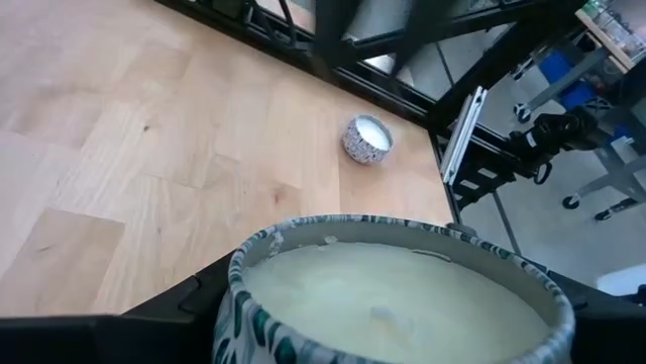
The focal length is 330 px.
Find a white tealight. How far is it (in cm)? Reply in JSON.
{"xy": [370, 131], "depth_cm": 40.1}
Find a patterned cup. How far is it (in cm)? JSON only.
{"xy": [245, 333], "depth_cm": 6.0}
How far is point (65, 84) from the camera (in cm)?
26.7
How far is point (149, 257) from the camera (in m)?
0.231
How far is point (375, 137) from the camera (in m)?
0.401
